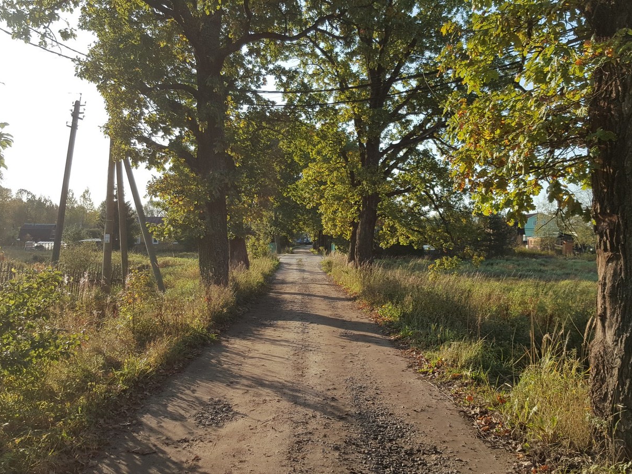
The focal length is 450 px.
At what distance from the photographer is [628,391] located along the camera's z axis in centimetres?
361

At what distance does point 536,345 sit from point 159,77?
1086 centimetres

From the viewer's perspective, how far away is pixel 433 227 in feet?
53.4

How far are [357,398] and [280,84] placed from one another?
39.6 feet

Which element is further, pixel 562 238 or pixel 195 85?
pixel 195 85

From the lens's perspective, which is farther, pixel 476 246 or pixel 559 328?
pixel 476 246

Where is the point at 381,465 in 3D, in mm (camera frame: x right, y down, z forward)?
(595, 2068, 4067)

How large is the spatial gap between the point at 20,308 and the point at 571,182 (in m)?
5.52

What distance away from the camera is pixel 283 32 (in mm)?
13974

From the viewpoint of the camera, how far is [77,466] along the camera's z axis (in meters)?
4.12

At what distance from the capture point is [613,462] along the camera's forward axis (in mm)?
3600

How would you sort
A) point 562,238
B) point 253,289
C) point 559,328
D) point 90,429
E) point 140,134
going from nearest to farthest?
1. point 90,429
2. point 562,238
3. point 559,328
4. point 140,134
5. point 253,289

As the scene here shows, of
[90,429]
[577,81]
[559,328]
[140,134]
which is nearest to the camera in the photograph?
[577,81]

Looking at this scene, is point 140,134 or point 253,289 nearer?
point 140,134

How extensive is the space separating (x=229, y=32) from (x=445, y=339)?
34.8 ft

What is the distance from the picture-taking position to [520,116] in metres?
4.08

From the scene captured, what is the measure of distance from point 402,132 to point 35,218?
216ft

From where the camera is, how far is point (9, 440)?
4210 millimetres

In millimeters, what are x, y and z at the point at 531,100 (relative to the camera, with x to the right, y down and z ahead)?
(1894, -1203, 3842)

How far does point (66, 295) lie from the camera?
22.1 ft

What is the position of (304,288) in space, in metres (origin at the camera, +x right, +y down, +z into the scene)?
(-0.43, 2.15, 18.83)

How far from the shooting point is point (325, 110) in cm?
1573

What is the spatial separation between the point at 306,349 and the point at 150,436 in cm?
400
